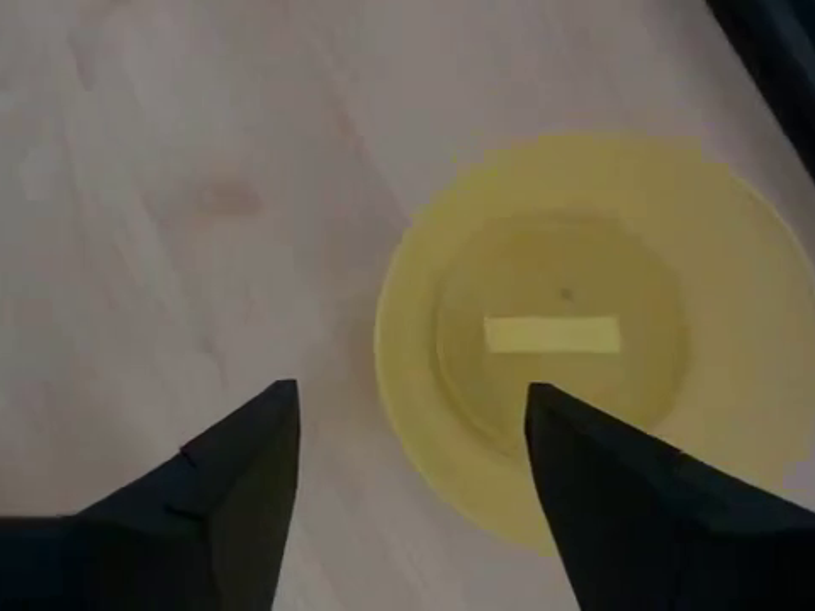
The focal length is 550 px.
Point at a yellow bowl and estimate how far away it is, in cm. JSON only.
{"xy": [730, 323], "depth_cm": 18.8}
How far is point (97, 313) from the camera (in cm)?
21.6
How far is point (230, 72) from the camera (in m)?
0.212
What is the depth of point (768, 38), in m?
0.187
